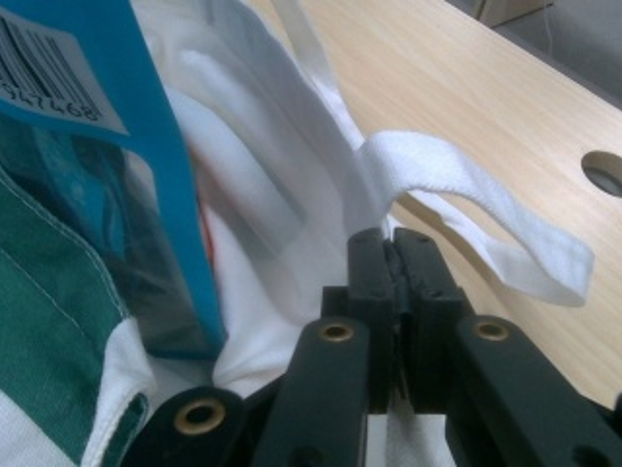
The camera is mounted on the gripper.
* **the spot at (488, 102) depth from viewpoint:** 33.8 centimetres.
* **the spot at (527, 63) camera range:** 37.4 centimetres.
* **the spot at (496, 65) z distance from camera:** 36.8 centimetres.
